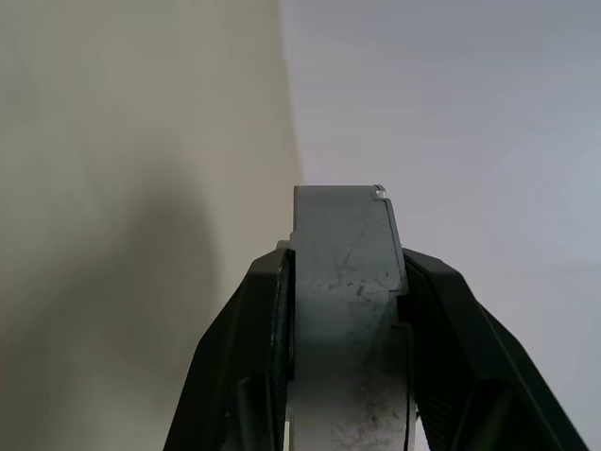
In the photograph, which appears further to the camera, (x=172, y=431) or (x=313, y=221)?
(x=313, y=221)

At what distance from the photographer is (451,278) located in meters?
0.071

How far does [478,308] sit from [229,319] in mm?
44

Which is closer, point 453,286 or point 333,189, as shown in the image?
point 453,286

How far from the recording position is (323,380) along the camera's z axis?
0.244 ft

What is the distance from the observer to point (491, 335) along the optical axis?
0.203ft

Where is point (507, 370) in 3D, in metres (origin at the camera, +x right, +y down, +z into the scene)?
(0.033, 0.023, 0.059)

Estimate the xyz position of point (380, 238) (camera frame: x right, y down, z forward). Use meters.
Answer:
(0.018, 0.003, 0.087)

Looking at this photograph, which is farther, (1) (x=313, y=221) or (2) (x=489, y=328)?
(1) (x=313, y=221)

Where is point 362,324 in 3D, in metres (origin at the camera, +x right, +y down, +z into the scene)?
(0.012, 0.020, 0.075)

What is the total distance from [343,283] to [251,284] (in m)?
0.020

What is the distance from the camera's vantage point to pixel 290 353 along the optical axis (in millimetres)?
75

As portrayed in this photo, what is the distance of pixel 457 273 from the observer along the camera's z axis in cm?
7.3

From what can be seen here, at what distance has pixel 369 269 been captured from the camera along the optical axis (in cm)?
8.0

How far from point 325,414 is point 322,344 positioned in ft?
0.049

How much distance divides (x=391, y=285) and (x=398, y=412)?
0.083ft

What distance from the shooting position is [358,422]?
0.246 ft

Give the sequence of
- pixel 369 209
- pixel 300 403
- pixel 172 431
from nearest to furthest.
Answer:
pixel 172 431, pixel 300 403, pixel 369 209

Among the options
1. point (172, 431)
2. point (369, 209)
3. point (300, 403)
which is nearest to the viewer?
point (172, 431)

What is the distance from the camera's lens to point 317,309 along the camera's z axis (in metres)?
0.076

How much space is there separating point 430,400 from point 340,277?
0.094 ft

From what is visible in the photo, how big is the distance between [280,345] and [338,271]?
0.022 m

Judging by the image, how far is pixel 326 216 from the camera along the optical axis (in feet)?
0.309
